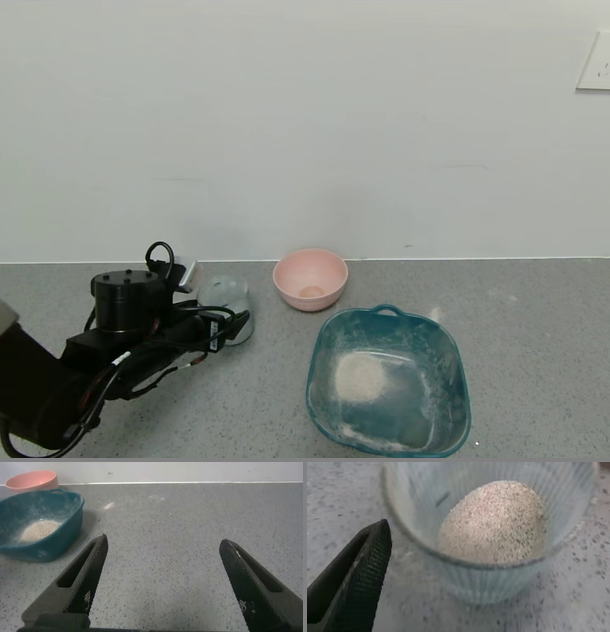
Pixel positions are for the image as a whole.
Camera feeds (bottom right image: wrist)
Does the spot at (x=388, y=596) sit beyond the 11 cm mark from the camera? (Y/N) Y.
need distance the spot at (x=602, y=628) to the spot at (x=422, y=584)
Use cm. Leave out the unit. 12.3
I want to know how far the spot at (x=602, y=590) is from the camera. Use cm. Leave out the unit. 20.1
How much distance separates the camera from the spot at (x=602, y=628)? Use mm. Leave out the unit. 192
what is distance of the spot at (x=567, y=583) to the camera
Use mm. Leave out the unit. 204
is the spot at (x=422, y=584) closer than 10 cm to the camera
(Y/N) N.
